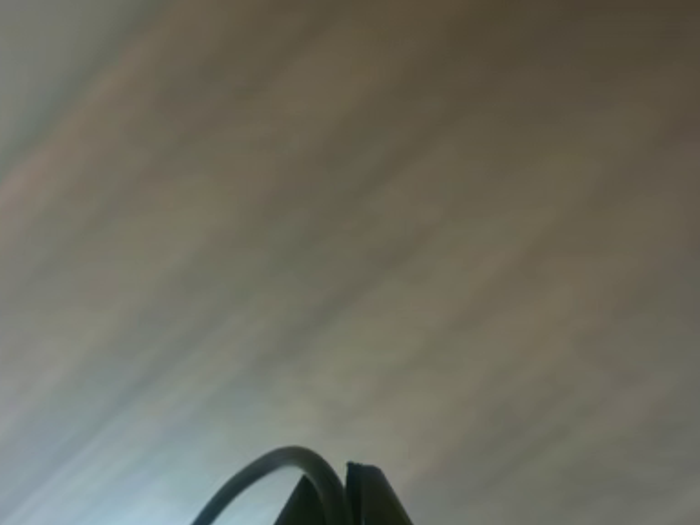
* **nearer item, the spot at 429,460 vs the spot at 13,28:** the spot at 429,460
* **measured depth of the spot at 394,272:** 35 centimeters
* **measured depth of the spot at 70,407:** 40 centimeters
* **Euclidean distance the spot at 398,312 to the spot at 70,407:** 24 centimeters
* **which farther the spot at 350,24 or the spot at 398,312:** the spot at 350,24
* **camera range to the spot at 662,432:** 28 centimeters
